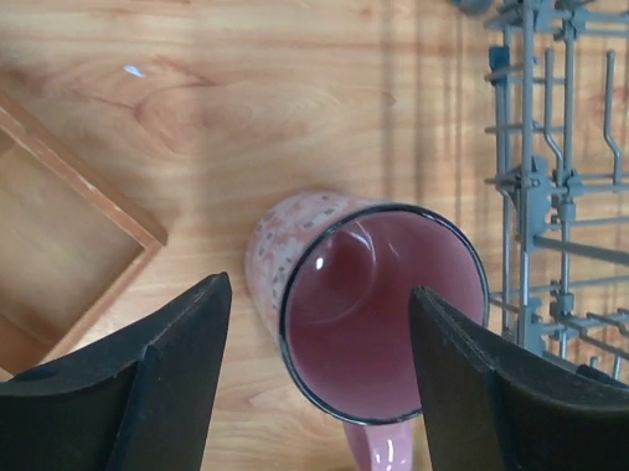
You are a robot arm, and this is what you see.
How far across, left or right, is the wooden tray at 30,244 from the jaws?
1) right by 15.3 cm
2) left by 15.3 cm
2) left by 15.3 cm
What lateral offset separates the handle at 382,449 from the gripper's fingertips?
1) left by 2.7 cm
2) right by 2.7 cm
2) right by 2.7 cm
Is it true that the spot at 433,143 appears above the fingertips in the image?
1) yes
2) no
1) yes
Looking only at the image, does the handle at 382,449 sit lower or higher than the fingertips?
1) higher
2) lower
2) lower
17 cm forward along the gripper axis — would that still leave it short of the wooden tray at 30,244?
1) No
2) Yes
1) No
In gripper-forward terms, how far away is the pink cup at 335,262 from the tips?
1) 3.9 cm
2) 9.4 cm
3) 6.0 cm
2) 9.4 cm
